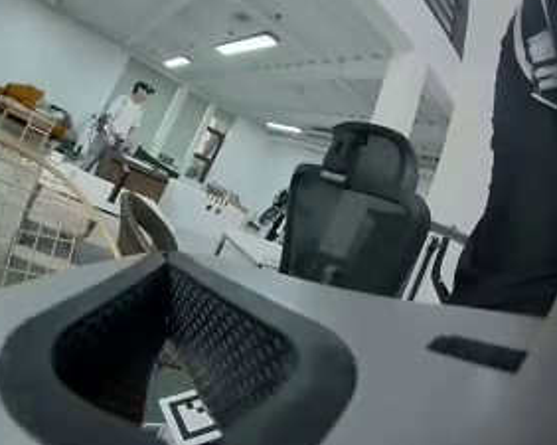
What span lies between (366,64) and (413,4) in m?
1.137

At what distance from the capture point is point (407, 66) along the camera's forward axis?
2276 mm

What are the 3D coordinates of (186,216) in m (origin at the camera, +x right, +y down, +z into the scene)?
(-1.445, -0.050, 4.802)

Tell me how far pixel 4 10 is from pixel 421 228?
646.6 cm

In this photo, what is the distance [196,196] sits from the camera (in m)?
4.777

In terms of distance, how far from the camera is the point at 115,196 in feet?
4.217

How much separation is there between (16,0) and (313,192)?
6.137 meters

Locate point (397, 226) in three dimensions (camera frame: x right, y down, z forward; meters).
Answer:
(0.270, 0.017, 0.730)

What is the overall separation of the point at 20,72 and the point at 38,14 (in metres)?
1.186

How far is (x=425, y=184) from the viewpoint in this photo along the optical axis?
5.431 metres

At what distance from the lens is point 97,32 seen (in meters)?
3.952

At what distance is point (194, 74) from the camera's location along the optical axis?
4.543 metres

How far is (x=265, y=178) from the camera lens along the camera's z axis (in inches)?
239.38

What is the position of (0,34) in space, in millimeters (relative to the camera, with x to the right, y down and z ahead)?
(-4788, -3052, 2969)

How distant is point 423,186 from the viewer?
17.902 feet

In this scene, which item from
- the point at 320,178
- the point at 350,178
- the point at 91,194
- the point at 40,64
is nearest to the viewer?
the point at 350,178

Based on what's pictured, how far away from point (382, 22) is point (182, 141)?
404.1 centimetres

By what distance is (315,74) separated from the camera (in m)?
3.676

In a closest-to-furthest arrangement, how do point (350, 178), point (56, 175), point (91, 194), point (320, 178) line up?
point (56, 175), point (350, 178), point (320, 178), point (91, 194)

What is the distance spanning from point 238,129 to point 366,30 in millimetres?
3229

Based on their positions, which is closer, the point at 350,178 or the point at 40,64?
the point at 350,178

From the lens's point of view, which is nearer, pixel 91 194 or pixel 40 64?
pixel 91 194
